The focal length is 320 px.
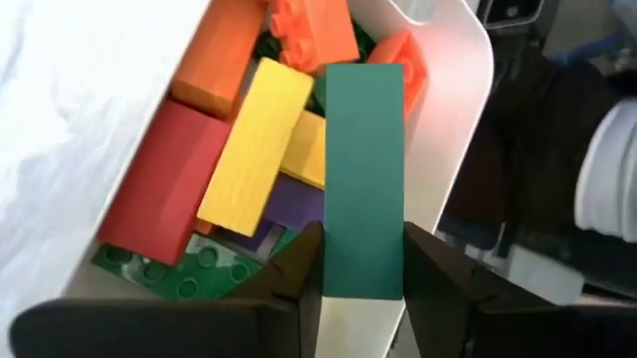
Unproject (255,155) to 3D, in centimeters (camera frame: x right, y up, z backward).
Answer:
(-2.7, 1.1, -13.3)

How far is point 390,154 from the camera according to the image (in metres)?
0.10

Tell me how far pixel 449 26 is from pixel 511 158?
690mm

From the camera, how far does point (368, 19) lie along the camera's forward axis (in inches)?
7.15

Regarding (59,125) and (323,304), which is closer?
(59,125)

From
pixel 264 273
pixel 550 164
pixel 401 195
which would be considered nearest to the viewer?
pixel 264 273

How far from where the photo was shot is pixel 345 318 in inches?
7.16

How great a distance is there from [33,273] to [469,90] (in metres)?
0.23

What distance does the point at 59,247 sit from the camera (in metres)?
0.15

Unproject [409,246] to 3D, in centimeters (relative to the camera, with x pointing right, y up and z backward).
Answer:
(2.4, -1.8, -8.8)

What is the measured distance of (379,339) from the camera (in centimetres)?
16.6

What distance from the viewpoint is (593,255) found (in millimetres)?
738

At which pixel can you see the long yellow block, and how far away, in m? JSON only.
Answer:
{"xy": [253, 144], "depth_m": 0.133}

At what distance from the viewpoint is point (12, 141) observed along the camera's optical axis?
13.5cm

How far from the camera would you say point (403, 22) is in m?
0.17

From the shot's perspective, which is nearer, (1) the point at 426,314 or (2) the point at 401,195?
(1) the point at 426,314

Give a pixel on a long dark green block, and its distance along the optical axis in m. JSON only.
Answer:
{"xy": [363, 179], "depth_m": 0.099}

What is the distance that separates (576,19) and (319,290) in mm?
2593
